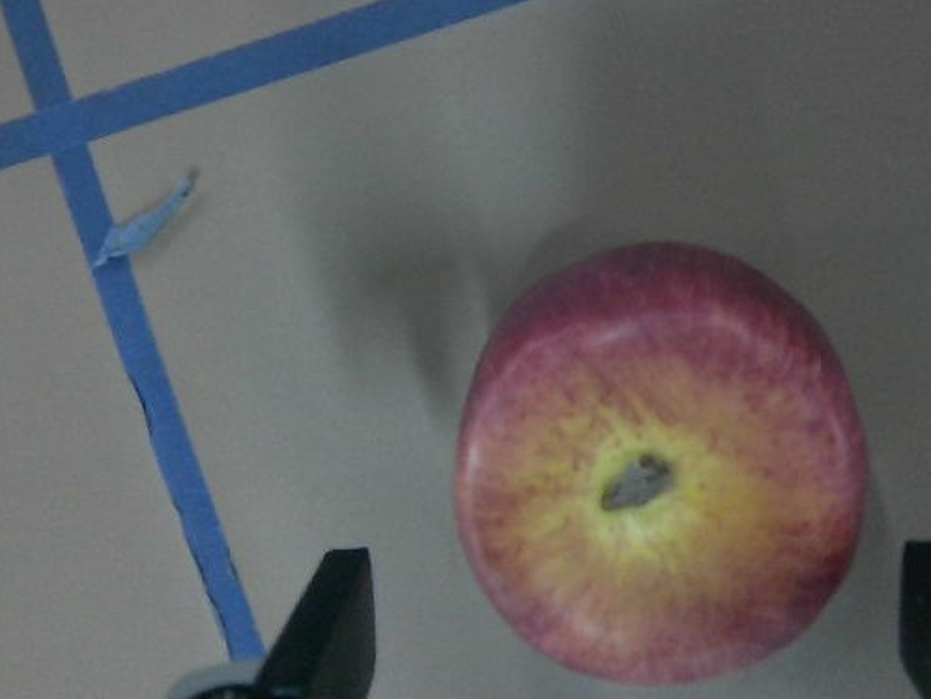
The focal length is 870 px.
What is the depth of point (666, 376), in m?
0.153
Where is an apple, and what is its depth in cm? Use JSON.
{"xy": [662, 458], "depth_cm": 15.5}
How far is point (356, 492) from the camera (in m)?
0.208
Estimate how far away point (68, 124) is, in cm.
19.9
